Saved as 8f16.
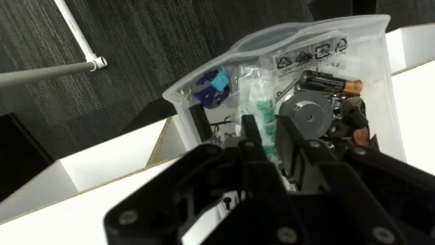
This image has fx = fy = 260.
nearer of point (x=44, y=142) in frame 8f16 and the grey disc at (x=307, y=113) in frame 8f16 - The grey disc at (x=307, y=113) in frame 8f16.
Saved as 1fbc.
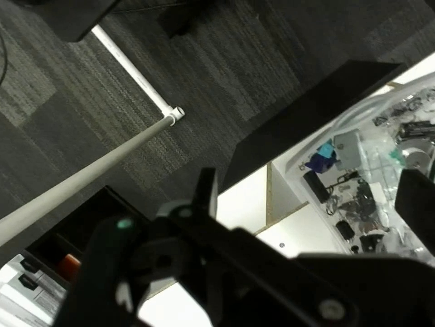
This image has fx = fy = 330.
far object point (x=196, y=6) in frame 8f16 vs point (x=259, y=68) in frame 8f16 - Point (x=196, y=6) in frame 8f16.
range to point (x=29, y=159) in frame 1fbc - 140.4 centimetres.
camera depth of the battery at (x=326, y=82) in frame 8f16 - 21.4 centimetres.
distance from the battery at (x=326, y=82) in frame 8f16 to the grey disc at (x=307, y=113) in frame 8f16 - 2.9 centimetres.
